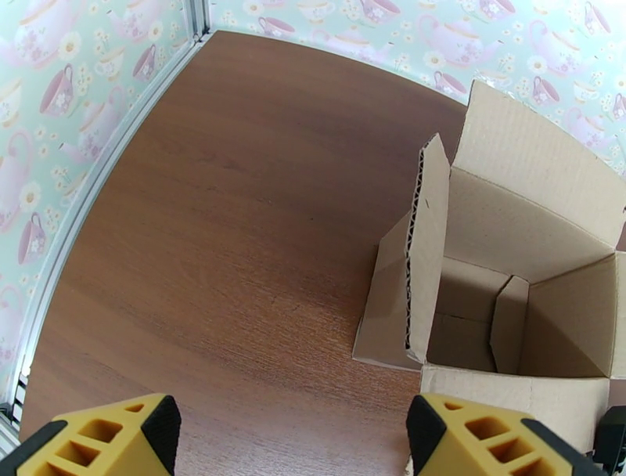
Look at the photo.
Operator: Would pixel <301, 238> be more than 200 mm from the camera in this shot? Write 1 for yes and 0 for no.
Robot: 1
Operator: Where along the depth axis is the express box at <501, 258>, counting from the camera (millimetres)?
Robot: The express box at <501, 258> sits about 324 mm away.
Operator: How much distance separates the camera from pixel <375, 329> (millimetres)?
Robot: Roughly 290 mm from the viewpoint.
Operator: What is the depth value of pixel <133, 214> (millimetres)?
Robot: Maybe 341 mm.
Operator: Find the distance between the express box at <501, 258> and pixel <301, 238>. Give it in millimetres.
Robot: Estimated: 232 mm.
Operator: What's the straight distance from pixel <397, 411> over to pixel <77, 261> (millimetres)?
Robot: I get 388 mm.
